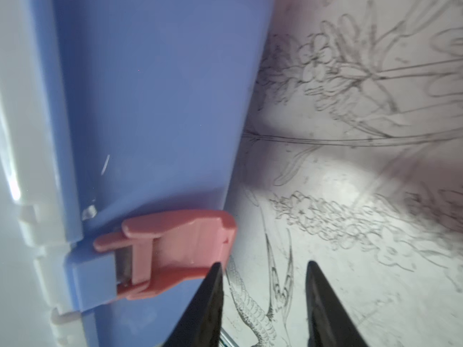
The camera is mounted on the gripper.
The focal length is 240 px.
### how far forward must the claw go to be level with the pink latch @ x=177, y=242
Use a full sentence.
The axial distance from the jaws to the pink latch @ x=177, y=242 is 0.8 in.

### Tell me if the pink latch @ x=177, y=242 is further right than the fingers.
No.

